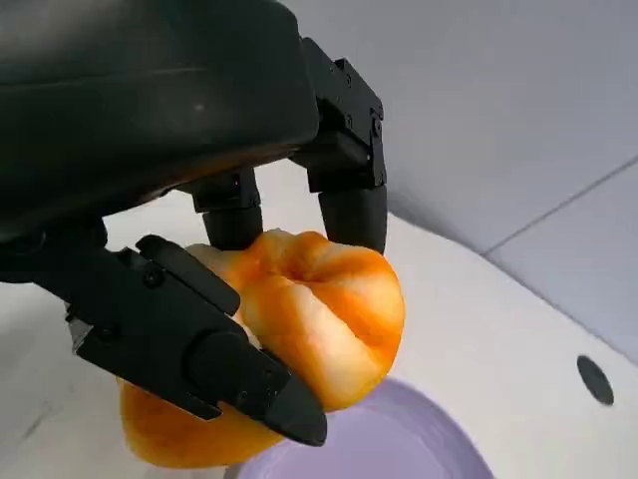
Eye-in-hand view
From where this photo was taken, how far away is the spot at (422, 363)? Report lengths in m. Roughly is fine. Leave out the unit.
0.33
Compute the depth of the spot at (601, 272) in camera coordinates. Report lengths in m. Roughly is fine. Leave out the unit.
0.44
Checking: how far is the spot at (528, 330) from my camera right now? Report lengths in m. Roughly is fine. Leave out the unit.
0.44
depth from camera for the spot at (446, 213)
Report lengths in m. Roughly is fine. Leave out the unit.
0.45
